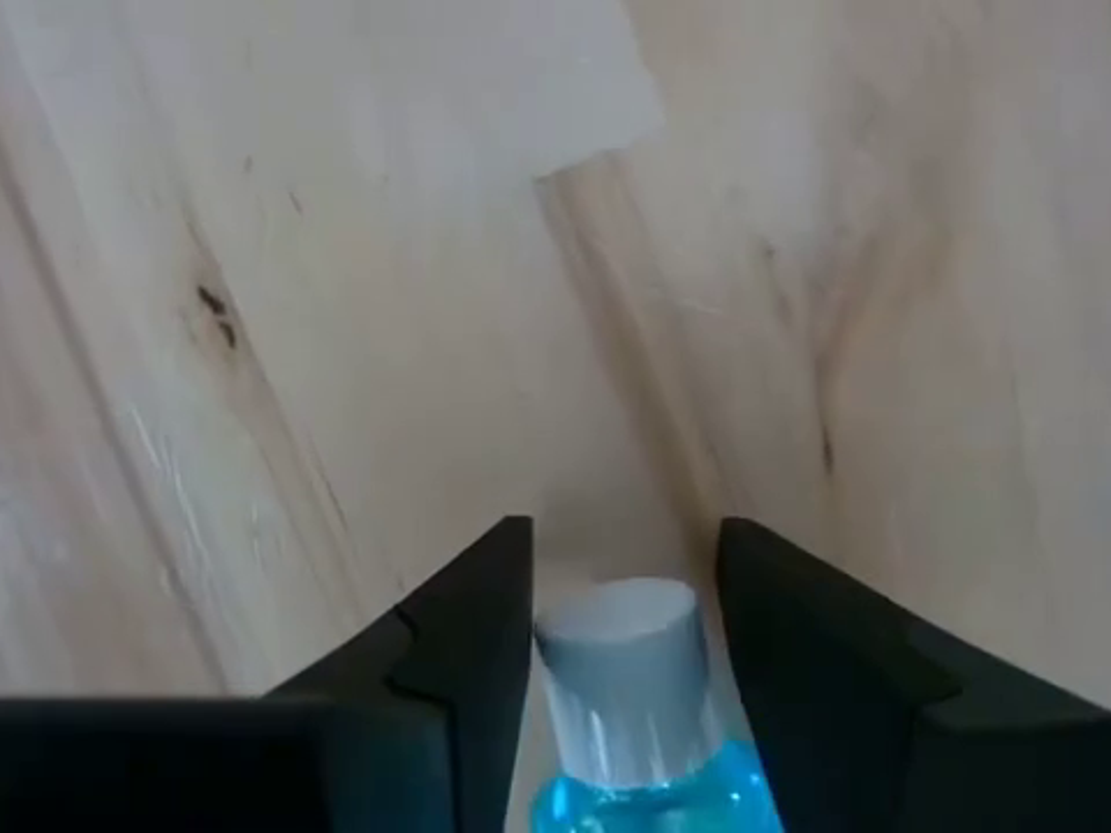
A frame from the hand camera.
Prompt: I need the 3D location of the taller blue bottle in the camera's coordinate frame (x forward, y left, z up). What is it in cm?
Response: 9.9, -1.3, -4.8

